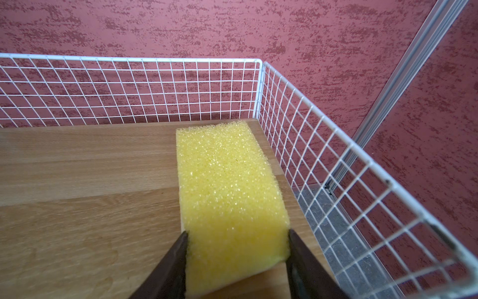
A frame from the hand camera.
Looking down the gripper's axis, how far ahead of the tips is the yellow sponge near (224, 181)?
~2.8 centimetres
